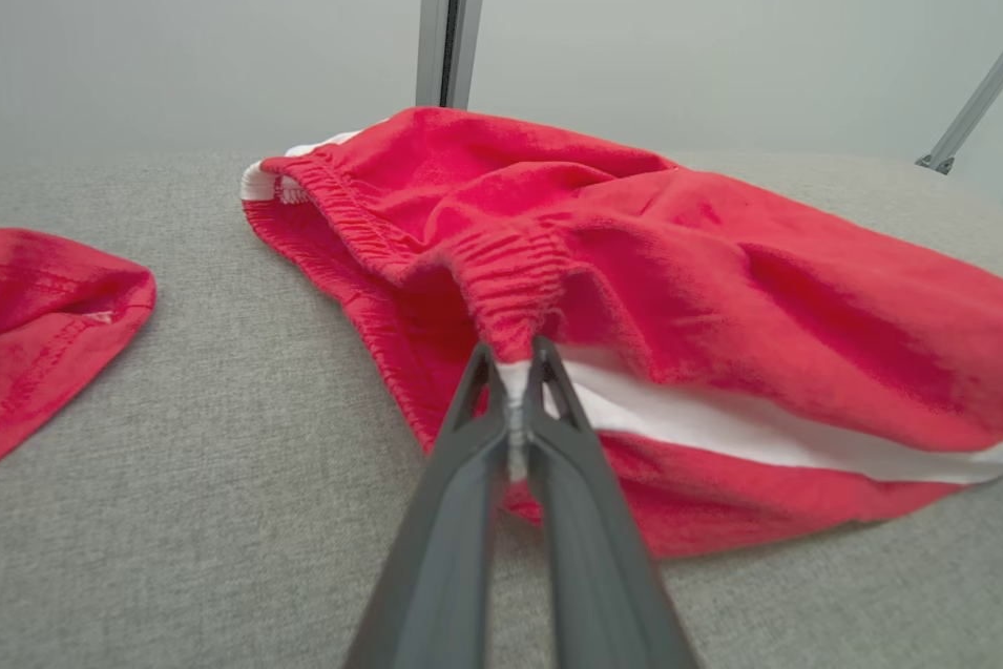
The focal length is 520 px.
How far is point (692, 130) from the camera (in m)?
0.779
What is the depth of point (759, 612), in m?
0.138
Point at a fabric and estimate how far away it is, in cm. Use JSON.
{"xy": [653, 292], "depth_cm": 13.4}
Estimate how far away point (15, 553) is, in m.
0.113
